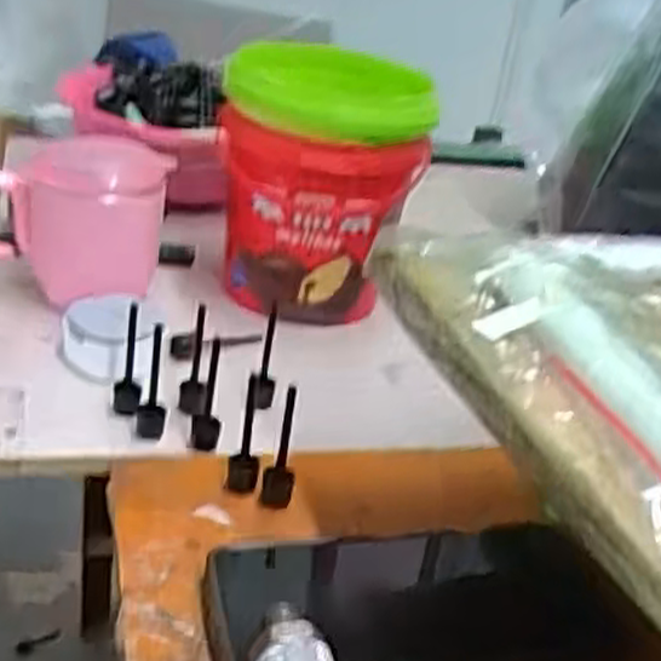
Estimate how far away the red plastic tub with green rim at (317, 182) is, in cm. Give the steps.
Opposite edges: (329, 45), (329, 325)
True size ≈ 18.4 cm
Apparent size = 325 - 45 = 280 px
Focal length ≈ 960 px
Depth = focal length * true size / apparent size = 960 * 18.4 / 280 = 63.1 cm
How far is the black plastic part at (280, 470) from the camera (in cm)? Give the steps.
Opposite edges: (293, 384), (274, 509)
True size ≈ 5.8 cm
Apparent size = sqrt((293 - 274)^2 + (509 - 384)^2) = 126 px
Depth = focal length * true size / apparent size = 960 * 5.8 / 126 = 44.2 cm
